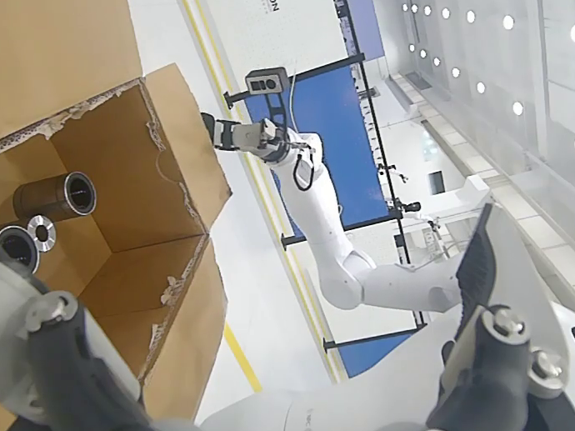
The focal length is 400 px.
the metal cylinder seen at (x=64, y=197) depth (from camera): 42 cm
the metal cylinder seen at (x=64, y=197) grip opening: 5 cm
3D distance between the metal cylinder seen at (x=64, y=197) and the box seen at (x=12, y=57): 19 cm
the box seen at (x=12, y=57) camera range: 26 cm
